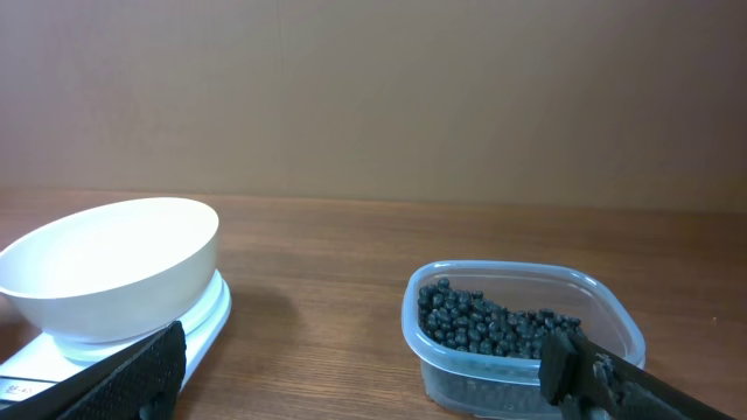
Should the gripper move to the right or to the left in order to line up with the white bowl seen at (107, 272)? -> Left.
Would moving right or moving left take the gripper away from the white scale seen at (53, 357)? -> Right.
Would the fingertips overshoot the level of the white scale seen at (53, 357) were the gripper moved 300 mm forward along its axis? Yes or no? -> Yes.
